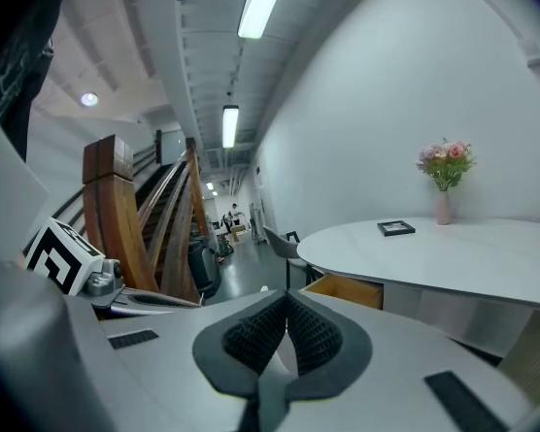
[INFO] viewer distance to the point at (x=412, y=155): 505 mm
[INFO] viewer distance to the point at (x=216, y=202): 4705 mm
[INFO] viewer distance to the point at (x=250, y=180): 4312 mm
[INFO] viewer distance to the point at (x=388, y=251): 337 mm
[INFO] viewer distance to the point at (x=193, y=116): 1929 mm
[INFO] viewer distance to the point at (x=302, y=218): 1810 mm
